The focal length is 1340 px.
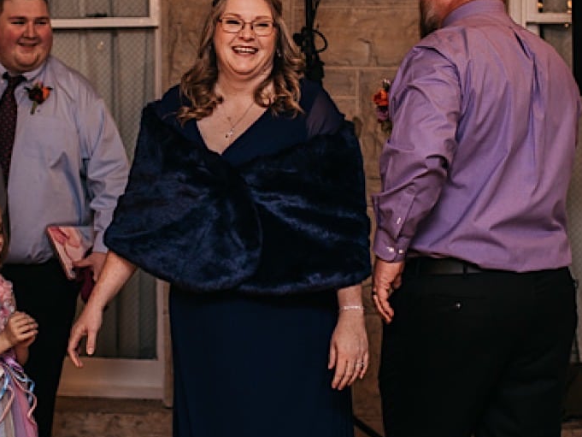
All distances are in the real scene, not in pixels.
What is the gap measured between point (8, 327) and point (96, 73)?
194cm

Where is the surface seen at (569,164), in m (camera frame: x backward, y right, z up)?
(-3.49, 0.71, 0.14)

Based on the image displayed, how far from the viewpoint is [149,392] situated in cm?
526

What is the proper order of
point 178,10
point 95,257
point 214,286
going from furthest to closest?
point 178,10, point 95,257, point 214,286

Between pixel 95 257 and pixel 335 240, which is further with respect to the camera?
pixel 95 257

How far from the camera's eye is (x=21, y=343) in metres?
3.58

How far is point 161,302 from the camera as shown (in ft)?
17.1

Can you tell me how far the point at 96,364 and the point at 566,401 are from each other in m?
1.81

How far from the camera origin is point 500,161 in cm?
336

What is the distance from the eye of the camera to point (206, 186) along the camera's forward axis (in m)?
3.10

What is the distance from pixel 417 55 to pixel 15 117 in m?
1.49

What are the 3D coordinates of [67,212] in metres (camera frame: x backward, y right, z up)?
(-4.32, -0.72, 0.02)

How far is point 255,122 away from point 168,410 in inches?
88.5

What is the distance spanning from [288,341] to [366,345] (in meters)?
0.18

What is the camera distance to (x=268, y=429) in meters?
3.11

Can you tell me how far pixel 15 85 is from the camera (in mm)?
4309

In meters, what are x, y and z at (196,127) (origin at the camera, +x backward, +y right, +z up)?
(-3.17, -0.22, 0.21)

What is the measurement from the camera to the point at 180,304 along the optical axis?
3174 millimetres

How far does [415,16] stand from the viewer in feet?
15.9

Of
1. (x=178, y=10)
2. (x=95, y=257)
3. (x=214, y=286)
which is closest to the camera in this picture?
(x=214, y=286)

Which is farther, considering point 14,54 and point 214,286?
point 14,54

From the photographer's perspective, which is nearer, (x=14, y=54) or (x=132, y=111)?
(x=14, y=54)

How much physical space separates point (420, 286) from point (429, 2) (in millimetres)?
795
